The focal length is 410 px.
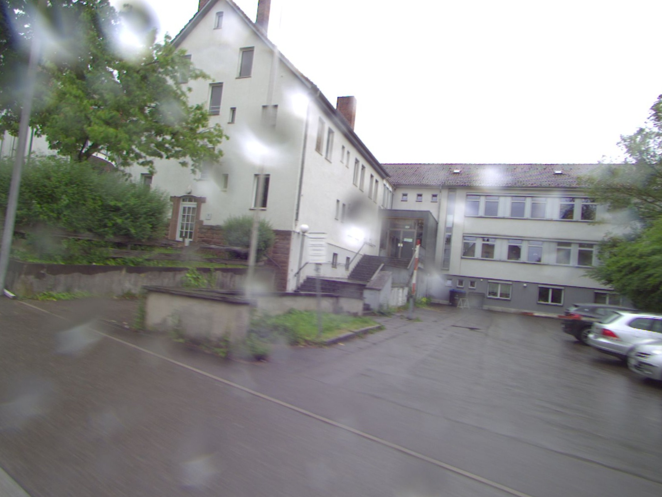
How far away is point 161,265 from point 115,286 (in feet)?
6.15

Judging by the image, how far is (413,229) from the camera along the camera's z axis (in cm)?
3577

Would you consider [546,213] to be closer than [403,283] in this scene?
No

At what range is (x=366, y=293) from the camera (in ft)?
56.0

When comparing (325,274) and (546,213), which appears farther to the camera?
(546,213)

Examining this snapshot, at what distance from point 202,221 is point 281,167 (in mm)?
4901

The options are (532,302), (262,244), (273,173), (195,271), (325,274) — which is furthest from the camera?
(532,302)

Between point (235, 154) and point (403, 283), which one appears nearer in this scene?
point (235, 154)

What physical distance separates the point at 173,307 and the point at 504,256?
3075 cm

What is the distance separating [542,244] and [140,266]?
30119mm

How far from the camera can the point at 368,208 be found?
1155 inches

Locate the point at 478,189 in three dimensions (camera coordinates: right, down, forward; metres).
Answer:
(12.14, -4.63, 33.97)

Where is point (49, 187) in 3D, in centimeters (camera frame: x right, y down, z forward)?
(-592, -124, 868)

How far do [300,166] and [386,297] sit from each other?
689 centimetres

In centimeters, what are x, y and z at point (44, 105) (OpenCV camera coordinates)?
(-719, -345, 1042)

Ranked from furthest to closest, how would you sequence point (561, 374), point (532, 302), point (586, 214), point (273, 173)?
point (586, 214) > point (532, 302) > point (273, 173) > point (561, 374)

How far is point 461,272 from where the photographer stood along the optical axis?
3372cm

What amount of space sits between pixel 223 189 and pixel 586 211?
103 feet

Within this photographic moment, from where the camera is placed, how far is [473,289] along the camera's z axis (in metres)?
33.3

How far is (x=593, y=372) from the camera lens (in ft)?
31.9

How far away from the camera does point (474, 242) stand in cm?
3366

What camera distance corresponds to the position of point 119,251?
10464 mm

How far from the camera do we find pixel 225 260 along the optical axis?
16.3 meters
